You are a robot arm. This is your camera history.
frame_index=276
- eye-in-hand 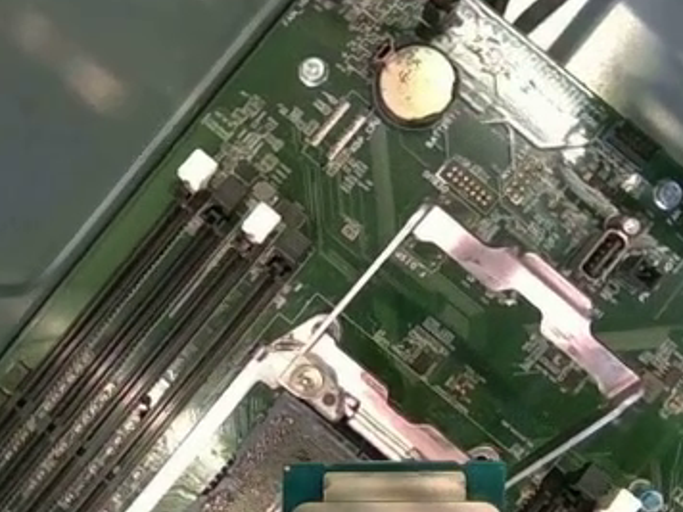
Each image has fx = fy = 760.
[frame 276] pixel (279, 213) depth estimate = 8 in
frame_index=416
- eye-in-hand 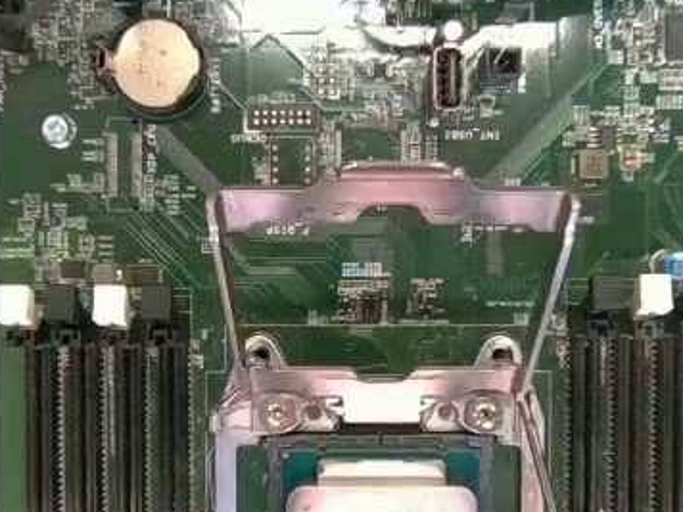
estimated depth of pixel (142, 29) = 7 in
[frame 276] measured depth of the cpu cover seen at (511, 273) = 8 in
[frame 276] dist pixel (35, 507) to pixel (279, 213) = 4 in
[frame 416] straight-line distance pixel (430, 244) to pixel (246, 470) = 3 in
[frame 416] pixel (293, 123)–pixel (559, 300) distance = 3 in
